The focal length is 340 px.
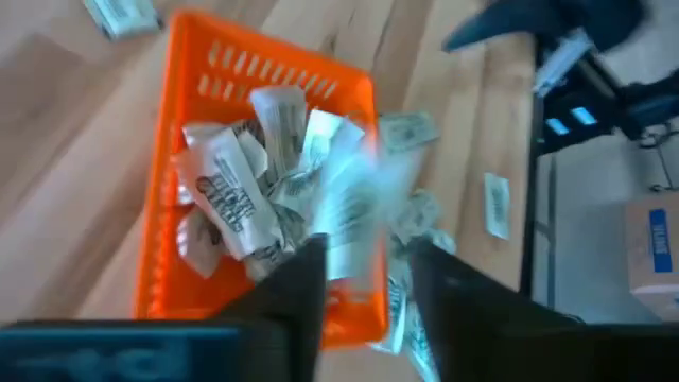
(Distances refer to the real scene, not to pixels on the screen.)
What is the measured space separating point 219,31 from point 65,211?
11.4 cm

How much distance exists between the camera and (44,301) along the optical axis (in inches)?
5.88

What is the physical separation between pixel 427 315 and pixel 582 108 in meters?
0.622

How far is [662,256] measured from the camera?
207.1 centimetres

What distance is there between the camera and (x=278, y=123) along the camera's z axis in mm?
199

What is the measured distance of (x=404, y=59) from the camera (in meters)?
0.325

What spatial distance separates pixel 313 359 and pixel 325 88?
0.167m

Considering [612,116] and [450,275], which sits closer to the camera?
[450,275]

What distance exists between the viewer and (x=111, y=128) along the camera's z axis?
181mm

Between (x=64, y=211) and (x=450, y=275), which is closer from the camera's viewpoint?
(x=450, y=275)

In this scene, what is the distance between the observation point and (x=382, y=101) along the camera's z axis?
29.4 centimetres

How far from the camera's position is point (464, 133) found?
1.131 ft

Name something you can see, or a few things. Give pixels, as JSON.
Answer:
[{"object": "blurred pale-green paper sachet", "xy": [345, 212]}]

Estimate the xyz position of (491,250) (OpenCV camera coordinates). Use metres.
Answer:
(0.140, 0.053, 0.320)

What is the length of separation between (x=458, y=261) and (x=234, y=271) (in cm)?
14.0

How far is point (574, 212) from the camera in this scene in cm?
216.2

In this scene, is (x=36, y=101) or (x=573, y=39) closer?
(x=36, y=101)

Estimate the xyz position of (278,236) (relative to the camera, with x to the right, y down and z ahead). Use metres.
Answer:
(-0.033, 0.022, 0.178)
